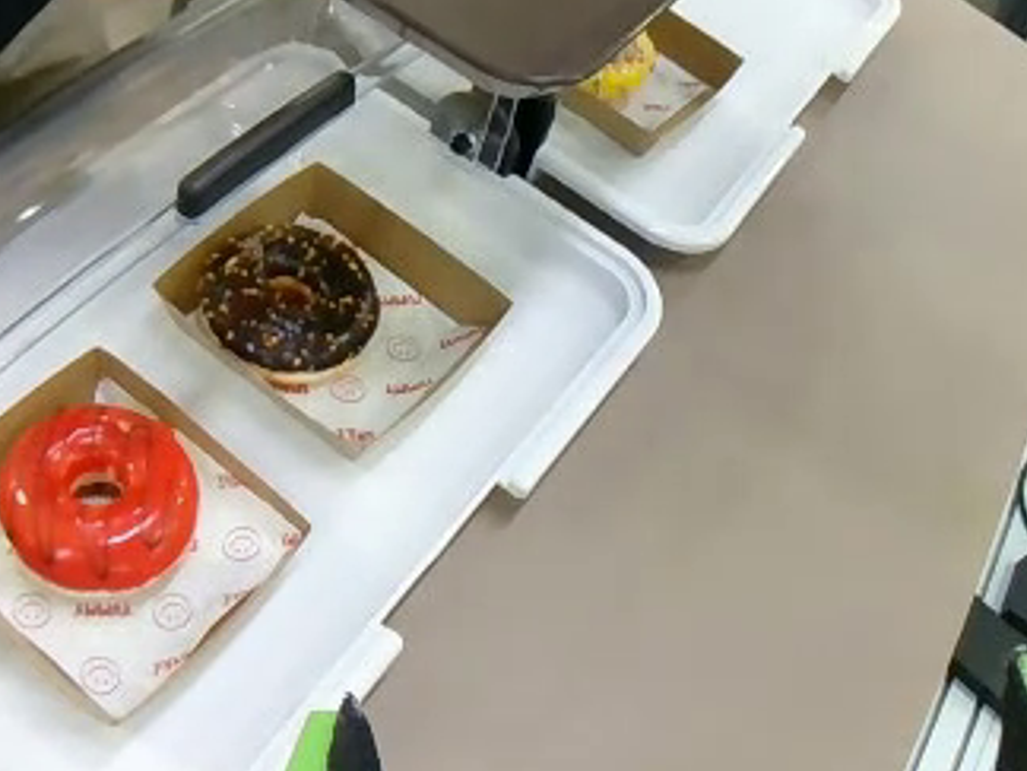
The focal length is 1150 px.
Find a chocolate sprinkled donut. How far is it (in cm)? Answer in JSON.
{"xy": [290, 296], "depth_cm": 57.4}
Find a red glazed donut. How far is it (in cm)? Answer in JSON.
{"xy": [99, 480], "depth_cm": 47.9}
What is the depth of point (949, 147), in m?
0.894
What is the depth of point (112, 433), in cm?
48.8
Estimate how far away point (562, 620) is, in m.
0.551
